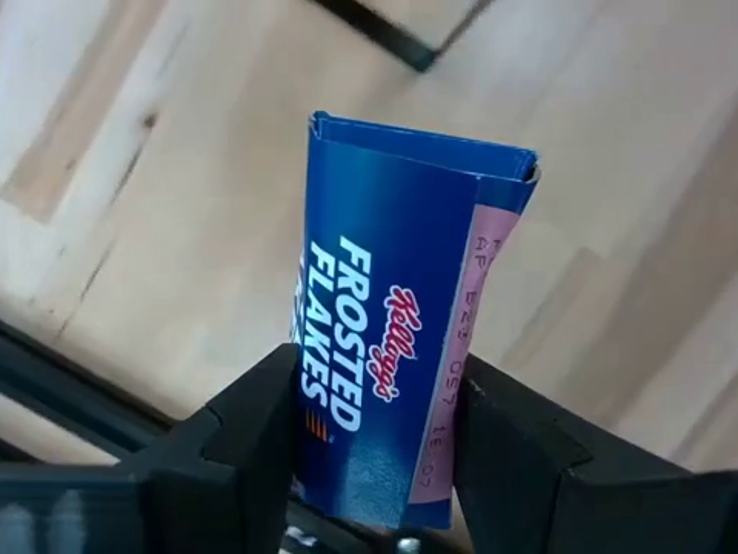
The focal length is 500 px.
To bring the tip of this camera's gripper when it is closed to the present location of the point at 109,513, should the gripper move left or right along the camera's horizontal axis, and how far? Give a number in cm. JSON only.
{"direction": "left", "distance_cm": 2.0}

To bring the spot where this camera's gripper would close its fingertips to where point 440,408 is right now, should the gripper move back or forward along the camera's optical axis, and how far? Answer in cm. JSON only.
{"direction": "back", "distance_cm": 2.8}

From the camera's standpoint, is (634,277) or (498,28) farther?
(634,277)

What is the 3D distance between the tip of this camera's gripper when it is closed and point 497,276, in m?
0.14

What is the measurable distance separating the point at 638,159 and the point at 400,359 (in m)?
0.20

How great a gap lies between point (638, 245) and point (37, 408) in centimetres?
28.2

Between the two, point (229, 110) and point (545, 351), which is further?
point (545, 351)

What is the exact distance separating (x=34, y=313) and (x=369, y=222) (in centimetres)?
21.4

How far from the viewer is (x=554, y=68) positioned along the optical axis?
8.67 inches

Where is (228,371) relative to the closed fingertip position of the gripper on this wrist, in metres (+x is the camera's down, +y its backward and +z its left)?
(0.025, -0.123, 0.068)

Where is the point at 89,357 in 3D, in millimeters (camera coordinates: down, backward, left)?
(38, -226, 133)

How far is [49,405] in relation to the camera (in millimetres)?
210

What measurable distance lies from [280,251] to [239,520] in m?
0.17

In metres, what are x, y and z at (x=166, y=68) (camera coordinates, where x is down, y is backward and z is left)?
(-0.089, -0.206, 0.086)

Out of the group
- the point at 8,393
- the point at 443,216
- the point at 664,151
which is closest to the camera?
the point at 443,216

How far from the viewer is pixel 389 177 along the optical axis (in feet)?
0.24

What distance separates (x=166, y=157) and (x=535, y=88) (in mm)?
163

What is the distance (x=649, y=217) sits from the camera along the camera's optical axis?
0.24 m

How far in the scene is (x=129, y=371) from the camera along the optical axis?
0.750ft

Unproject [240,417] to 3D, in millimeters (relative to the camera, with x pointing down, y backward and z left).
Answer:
(20, -69, 18)

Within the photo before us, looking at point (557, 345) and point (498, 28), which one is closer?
point (498, 28)

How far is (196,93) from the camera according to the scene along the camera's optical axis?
8.22 inches

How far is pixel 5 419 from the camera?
219 mm

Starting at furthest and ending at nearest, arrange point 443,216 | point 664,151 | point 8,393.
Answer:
1. point 664,151
2. point 8,393
3. point 443,216

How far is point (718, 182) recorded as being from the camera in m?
0.23

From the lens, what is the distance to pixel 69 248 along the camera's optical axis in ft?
0.71

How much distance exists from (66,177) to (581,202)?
0.757 feet
